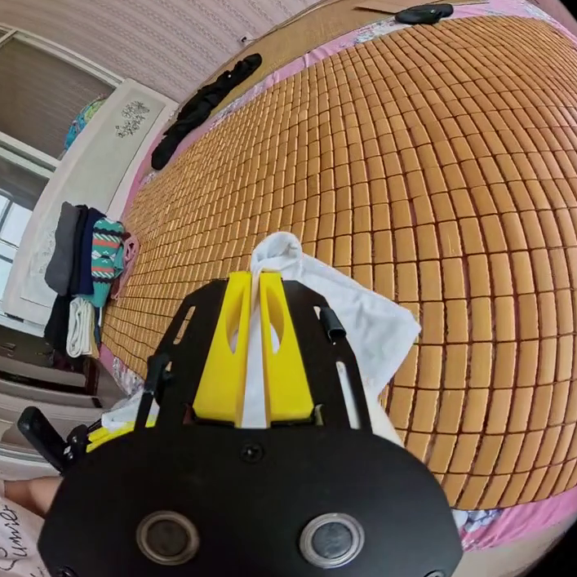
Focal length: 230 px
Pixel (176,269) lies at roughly 46 centimetres from the camera.
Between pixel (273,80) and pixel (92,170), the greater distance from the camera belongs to pixel (92,170).
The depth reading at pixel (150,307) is 48 centimetres.
